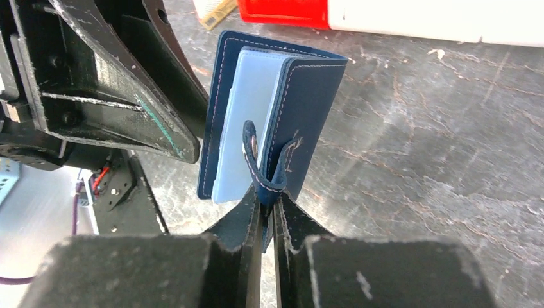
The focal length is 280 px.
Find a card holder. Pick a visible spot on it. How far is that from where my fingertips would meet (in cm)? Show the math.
Where the fingertips would meet: at (267, 186), depth ≈ 15.0 cm
Card holder: at (276, 78), depth ≈ 12.1 cm
Ahead = object depth − fingertip depth = 12.1 − 15.0 = -2.9 cm
Right of the fingertips ≈ 0.4 cm
Down from the fingertips ≈ -5.0 cm
Total distance = √(ahead² + right² + down²) = √((-2.9)² + 0.4² + (-5.0)²) = 5.8 cm
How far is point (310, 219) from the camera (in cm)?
9.1
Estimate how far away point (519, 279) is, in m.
0.170
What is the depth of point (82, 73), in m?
0.142
